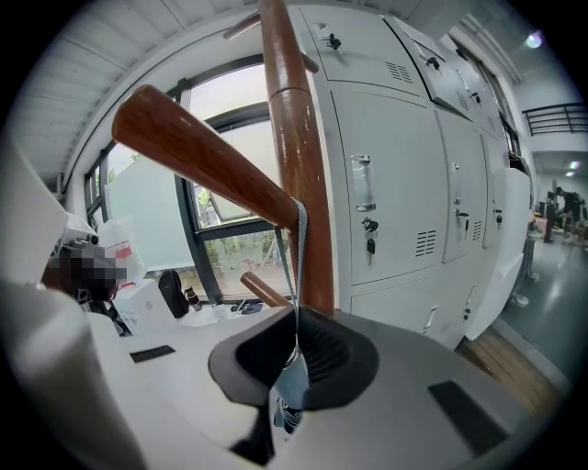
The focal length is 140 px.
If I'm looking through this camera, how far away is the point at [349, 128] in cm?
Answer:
That's 21.9 cm.
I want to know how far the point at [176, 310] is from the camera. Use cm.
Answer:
About 93.9 cm from the camera.
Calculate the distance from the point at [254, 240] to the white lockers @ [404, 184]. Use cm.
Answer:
It's about 105.9 cm.
